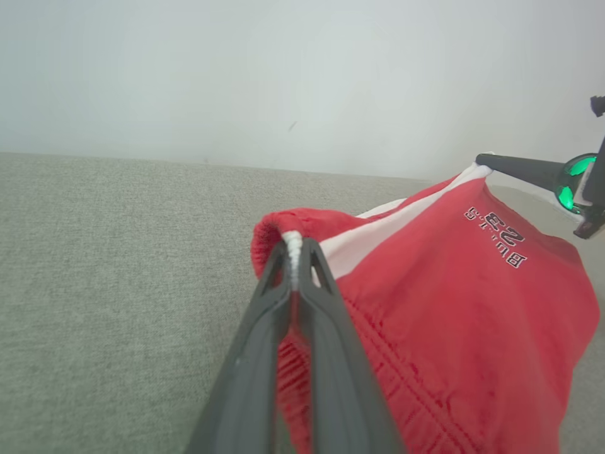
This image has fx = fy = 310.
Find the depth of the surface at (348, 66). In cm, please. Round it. 45
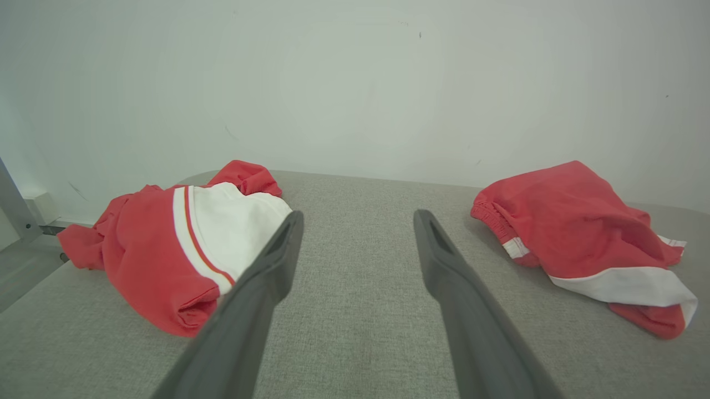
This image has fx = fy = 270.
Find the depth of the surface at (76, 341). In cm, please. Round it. 19
